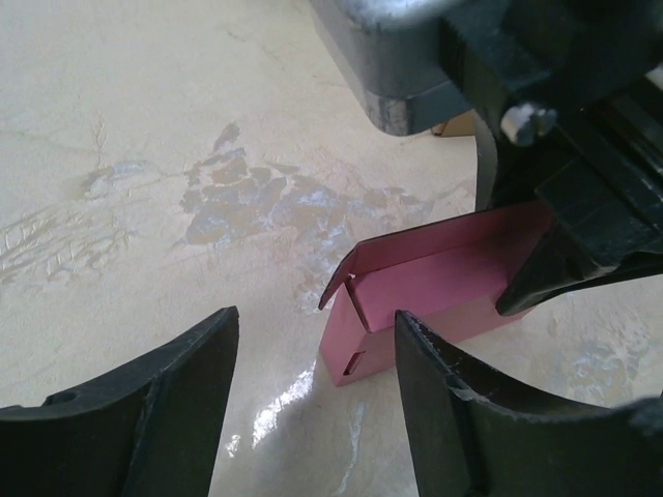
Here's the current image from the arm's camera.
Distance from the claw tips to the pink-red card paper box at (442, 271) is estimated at 6 cm.
